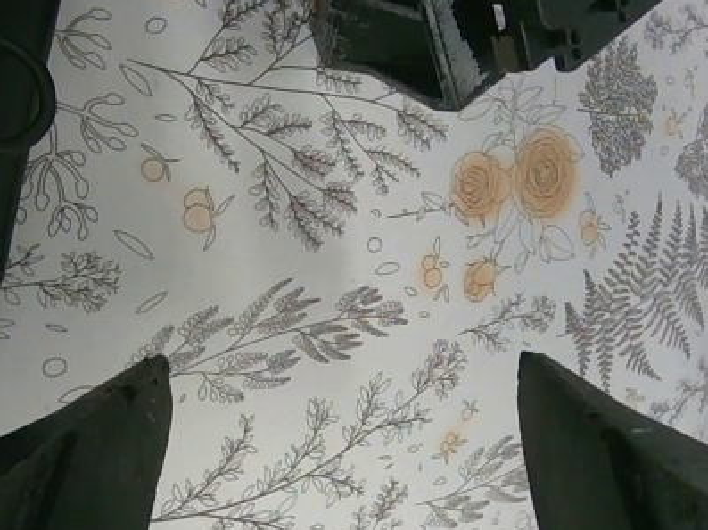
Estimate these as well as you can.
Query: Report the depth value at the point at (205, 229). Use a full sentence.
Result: The camera's distance to the point at (205, 229) comes out to 22.0 cm.
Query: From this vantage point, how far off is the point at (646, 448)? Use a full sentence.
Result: The camera is separated from the point at (646, 448) by 9.3 cm.
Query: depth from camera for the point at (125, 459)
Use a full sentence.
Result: Seen from the camera, the point at (125, 459) lies at a depth of 11.9 cm.
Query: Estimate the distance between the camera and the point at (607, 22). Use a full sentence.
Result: The camera is separated from the point at (607, 22) by 17.1 cm.
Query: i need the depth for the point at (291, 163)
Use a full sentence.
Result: The point at (291, 163) has a depth from the camera of 23.5 cm.
